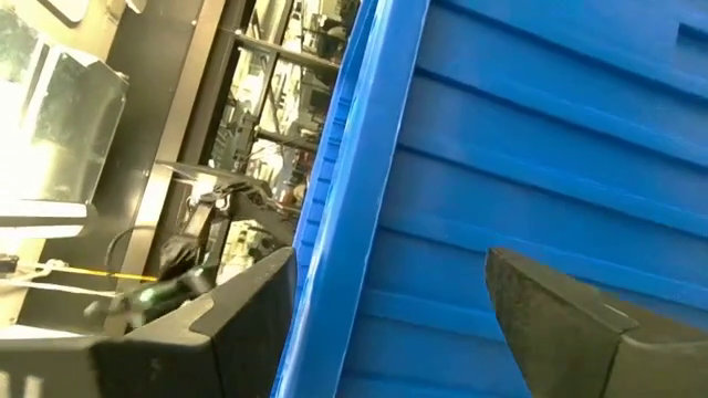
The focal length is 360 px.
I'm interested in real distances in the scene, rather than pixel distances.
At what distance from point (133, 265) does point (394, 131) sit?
12.414 ft

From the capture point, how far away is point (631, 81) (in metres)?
0.151

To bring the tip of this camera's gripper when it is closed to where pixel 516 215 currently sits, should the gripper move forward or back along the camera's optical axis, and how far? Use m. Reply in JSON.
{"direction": "forward", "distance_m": 0.027}

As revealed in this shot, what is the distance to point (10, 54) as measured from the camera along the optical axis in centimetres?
204.3

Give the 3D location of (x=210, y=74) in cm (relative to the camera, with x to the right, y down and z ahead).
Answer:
(-146.3, -120.8, 344.4)

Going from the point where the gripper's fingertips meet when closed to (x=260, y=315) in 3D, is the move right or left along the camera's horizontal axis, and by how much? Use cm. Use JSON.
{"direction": "left", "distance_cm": 3.2}

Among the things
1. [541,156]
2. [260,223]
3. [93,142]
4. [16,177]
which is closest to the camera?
[541,156]

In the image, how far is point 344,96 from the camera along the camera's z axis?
0.571 metres

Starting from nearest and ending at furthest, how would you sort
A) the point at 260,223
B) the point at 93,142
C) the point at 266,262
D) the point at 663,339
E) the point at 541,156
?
the point at 663,339, the point at 266,262, the point at 541,156, the point at 260,223, the point at 93,142

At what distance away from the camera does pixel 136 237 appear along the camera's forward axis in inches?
127.53

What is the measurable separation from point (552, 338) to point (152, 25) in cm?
425.2

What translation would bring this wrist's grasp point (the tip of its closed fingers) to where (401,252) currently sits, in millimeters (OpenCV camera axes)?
(3, 0, 18)

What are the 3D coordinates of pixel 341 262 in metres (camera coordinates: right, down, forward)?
(-0.007, 0.020, 0.115)

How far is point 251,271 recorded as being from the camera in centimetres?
8.6

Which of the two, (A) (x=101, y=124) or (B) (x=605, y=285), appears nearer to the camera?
(B) (x=605, y=285)

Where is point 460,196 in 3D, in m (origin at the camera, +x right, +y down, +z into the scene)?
(0.036, -0.001, 0.133)

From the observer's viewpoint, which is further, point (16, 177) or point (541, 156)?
point (16, 177)

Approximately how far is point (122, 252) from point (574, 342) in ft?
12.698

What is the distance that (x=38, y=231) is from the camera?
77.91 inches

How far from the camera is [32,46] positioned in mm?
2172

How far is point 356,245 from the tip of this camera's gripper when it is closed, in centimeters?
1.5

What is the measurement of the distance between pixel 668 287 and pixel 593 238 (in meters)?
0.039

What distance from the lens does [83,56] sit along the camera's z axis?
263.2 centimetres

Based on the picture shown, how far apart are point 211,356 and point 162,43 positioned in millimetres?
4122

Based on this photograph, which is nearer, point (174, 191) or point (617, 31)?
point (617, 31)

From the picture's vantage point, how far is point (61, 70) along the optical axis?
2436 mm

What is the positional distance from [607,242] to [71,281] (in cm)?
407.3
